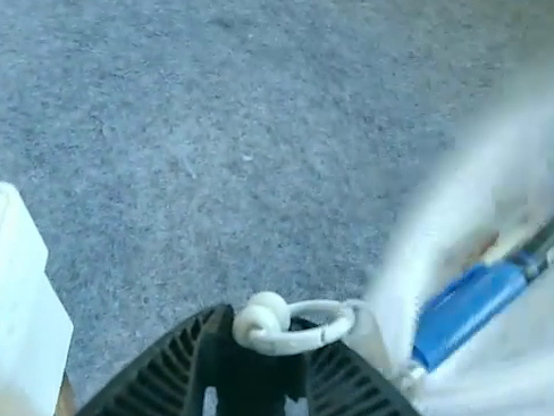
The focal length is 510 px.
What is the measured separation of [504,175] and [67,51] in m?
0.300

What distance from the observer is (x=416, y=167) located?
30.9cm

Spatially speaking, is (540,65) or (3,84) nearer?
(3,84)

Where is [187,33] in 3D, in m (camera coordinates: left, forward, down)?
(0.066, 0.385, -0.129)

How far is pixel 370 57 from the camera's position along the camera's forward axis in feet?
1.249

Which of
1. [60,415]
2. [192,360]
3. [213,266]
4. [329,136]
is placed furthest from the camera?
[329,136]

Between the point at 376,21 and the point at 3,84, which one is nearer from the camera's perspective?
the point at 3,84

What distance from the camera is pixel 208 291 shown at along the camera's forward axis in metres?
0.242

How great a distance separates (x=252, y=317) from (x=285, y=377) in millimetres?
16

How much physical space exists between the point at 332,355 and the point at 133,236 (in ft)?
0.566

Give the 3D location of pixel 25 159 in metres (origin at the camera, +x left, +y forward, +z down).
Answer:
(0.141, 0.292, -0.027)

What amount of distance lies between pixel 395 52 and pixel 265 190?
17.4cm

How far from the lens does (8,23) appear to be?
375mm

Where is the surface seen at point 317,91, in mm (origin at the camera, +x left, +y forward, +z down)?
(-27, 350, -79)

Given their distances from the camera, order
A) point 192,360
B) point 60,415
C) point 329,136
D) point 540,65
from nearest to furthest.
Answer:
point 192,360
point 60,415
point 329,136
point 540,65

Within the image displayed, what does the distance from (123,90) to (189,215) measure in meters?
0.118

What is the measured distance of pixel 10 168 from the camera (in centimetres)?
28.6

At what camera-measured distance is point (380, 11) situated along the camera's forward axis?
0.422 m

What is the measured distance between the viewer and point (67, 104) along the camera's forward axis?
0.326 m

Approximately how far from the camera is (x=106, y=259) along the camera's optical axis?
0.821ft

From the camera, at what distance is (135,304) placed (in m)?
0.235

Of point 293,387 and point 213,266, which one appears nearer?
point 293,387

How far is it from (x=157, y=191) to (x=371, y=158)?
12.8 cm
